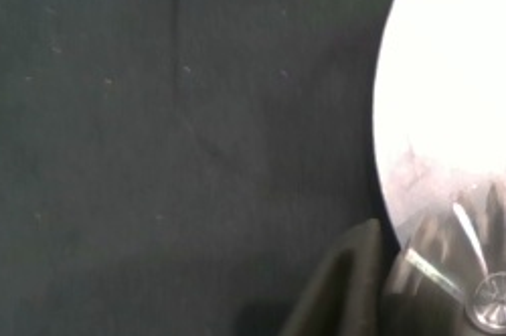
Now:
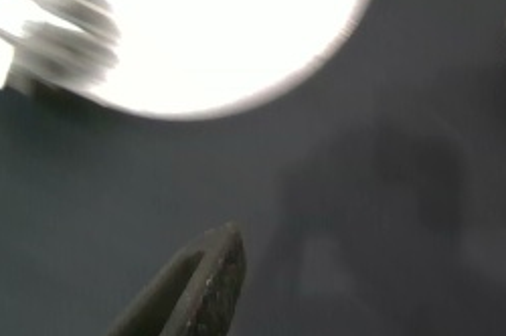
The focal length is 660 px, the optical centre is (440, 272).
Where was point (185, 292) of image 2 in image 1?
on the gripper
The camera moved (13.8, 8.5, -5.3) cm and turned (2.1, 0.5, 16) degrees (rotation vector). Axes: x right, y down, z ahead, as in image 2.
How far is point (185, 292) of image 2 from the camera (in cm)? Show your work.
In image 1: it moves with the camera, so can't triangulate
Depth by eye ≈ 10.2 cm
